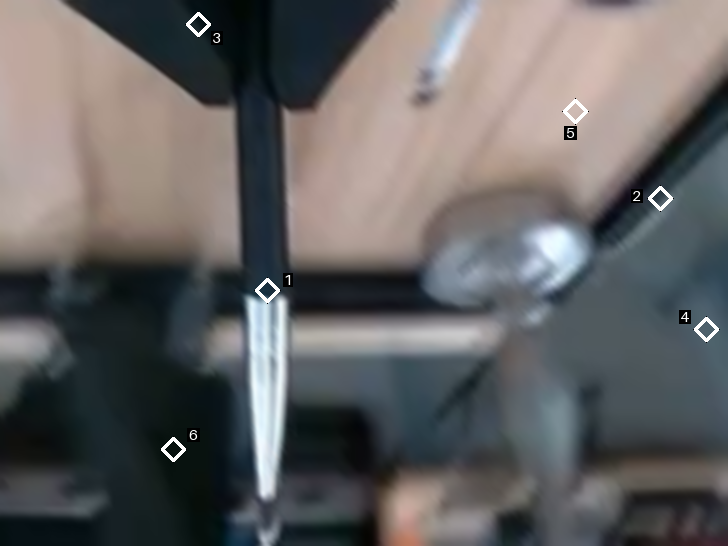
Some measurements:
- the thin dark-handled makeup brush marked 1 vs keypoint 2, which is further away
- Keypoint 2.
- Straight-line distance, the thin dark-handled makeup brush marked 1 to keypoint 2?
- 56.6 cm or so.
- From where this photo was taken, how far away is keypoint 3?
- Its depth is about 7.8 cm.
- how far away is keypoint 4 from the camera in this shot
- 328.8 cm from the camera.
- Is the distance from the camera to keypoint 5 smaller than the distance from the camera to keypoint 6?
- No
